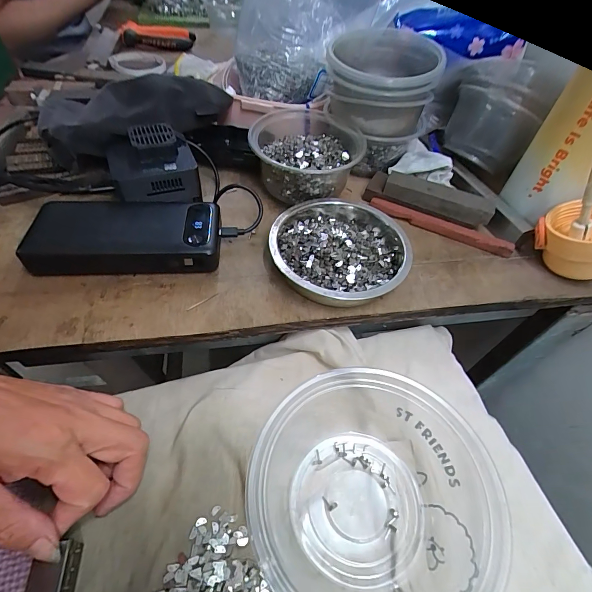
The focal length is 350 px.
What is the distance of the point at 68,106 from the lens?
386 millimetres

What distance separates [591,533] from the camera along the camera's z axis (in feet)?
1.274

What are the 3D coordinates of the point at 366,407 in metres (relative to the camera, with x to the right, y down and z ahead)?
(0.054, 0.086, 0.268)

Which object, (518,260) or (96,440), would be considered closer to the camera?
(96,440)

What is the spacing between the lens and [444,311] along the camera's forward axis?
0.310 meters

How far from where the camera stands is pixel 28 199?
1.134ft

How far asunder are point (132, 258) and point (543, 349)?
452 mm

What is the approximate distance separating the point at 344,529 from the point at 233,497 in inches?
2.91

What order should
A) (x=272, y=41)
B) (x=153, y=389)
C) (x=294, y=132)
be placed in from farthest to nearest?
1. (x=272, y=41)
2. (x=294, y=132)
3. (x=153, y=389)

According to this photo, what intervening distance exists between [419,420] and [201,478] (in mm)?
168

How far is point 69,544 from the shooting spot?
19.3cm

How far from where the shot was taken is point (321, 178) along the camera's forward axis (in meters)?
0.328

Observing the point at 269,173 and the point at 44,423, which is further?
the point at 269,173

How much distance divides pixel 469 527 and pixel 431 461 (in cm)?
4.4

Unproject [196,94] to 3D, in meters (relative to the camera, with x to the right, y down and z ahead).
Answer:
(-0.112, -0.227, 0.390)

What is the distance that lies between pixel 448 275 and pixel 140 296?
27.6 cm

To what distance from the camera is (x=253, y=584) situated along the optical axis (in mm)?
196

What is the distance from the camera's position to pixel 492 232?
0.348 metres

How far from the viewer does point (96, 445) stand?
20.0cm

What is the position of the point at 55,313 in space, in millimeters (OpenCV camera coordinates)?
(-188, 14, 272)

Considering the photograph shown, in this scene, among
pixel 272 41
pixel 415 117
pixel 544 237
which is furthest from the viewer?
pixel 272 41

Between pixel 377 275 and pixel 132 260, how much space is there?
0.209 meters

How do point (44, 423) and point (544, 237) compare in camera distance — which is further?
point (544, 237)
